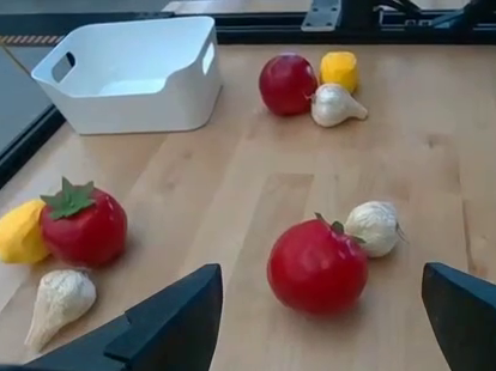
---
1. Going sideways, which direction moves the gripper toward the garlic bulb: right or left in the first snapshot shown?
right
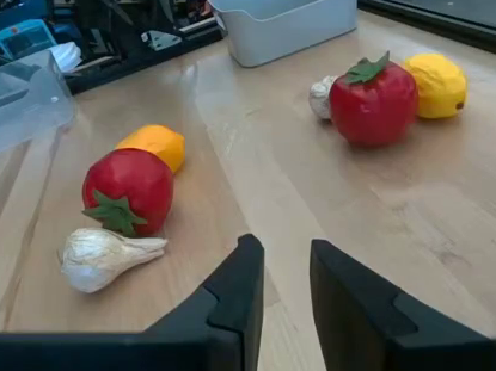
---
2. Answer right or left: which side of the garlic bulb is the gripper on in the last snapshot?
right
